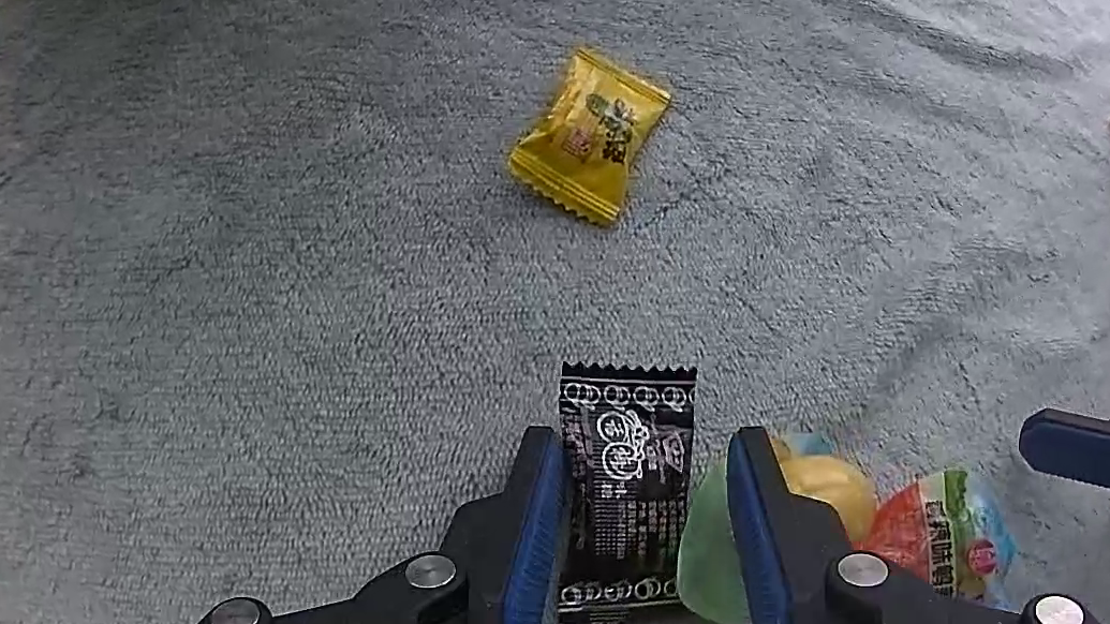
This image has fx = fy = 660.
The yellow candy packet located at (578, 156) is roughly 2.3 centimeters across.
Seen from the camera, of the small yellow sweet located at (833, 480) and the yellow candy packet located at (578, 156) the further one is the yellow candy packet.
